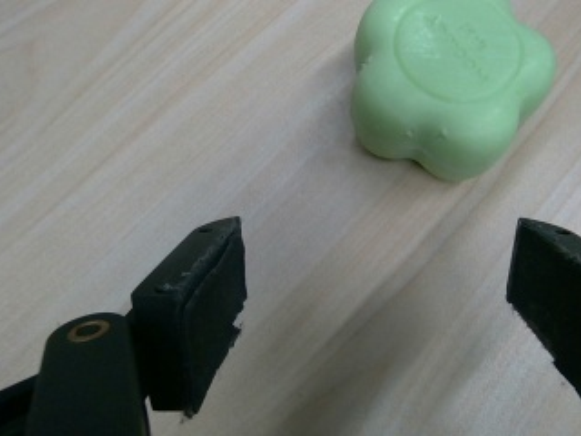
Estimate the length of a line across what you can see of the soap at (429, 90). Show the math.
True size ≈ 6.1 cm
Opposite edges: (353, 90), (547, 90)
Size in the image = 547 - 353 = 194 px
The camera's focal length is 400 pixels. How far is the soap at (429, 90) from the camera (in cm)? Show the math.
Distance = focal length · true size / size in the image = 400 · 6.1 / 194 = 12.6 cm
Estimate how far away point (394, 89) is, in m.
0.115
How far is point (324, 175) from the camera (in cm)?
14.6
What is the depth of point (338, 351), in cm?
13.1
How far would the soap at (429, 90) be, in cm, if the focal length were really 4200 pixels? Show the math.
Distance = focal length · true size / size in the image = 4200 · 6.1 / 194 = 132.1 cm
